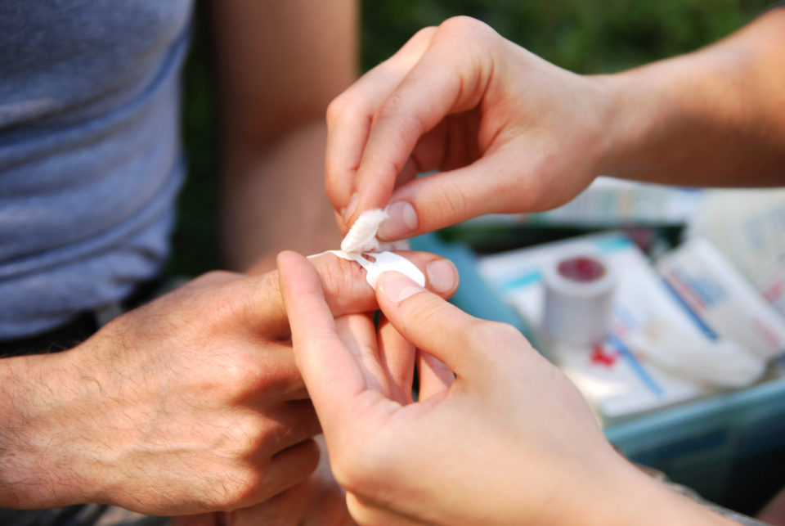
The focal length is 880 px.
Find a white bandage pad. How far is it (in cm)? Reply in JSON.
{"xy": [370, 244], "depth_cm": 34.8}
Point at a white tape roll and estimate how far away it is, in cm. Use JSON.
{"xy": [578, 296], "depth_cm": 51.2}
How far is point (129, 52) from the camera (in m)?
0.399
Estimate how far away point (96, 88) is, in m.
0.397
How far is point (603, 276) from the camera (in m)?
0.526
